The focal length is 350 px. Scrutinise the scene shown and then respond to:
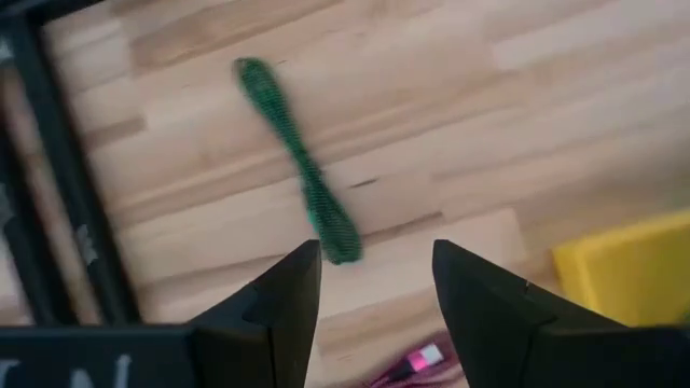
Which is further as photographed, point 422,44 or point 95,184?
point 95,184

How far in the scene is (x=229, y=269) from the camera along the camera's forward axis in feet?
0.892

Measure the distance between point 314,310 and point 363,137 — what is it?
182mm

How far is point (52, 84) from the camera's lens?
264 millimetres

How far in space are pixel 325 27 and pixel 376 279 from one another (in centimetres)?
19.2

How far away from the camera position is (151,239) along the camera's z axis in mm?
275

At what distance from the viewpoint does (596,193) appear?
25.0 cm

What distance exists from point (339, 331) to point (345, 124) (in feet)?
0.517

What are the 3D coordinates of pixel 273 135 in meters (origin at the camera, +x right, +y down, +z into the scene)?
(-0.056, -0.047, 0.264)

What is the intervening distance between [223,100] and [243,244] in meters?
0.111

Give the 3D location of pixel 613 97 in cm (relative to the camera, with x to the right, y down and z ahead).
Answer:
(18.9, -7.1, 24.6)

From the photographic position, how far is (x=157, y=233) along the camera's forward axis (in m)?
0.274

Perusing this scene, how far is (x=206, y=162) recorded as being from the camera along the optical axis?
0.268 meters

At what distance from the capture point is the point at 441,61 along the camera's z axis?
25.3 centimetres

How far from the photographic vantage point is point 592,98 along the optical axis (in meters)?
0.247

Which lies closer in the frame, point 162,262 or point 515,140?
point 515,140
